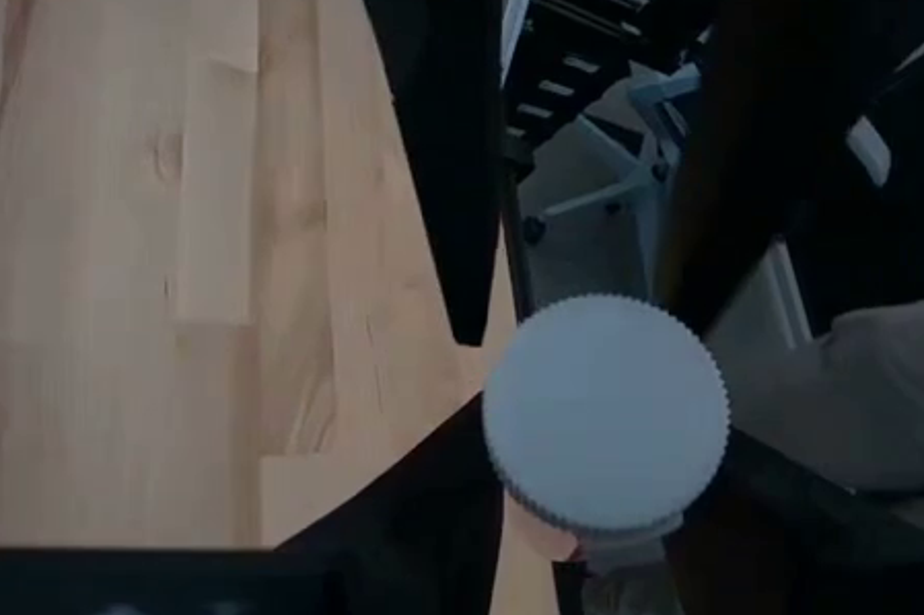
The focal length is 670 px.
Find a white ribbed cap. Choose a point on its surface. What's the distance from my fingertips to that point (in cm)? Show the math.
Where the fingertips would meet: at (586, 429), depth ~ 11.0 cm
White ribbed cap: at (606, 389), depth ~ 7.3 cm
Ahead = object depth - fingertip depth = 7.3 - 11.0 = -3.7 cm
Right of the fingertips ~ -0.1 cm
Down from the fingertips ~ -1.1 cm
Total distance = sqrt(ahead**2 + right**2 + down**2) = sqrt((-3.7)**2 + (-0.1)**2 + (-1.1)**2) = 3.9 cm
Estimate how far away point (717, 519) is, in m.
0.08
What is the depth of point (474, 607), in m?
0.08
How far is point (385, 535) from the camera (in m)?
0.06
